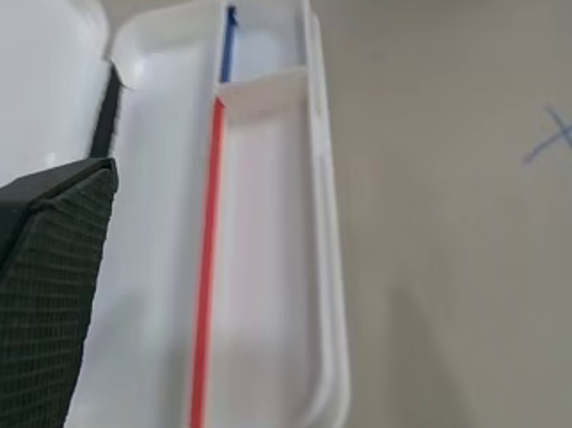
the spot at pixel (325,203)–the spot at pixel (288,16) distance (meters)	0.104
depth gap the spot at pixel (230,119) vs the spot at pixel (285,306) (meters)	0.051
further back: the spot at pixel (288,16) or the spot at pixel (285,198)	spot at pixel (288,16)
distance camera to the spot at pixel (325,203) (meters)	0.217
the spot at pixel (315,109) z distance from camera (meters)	0.241
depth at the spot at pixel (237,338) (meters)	0.210
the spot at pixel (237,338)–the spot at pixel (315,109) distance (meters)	0.082
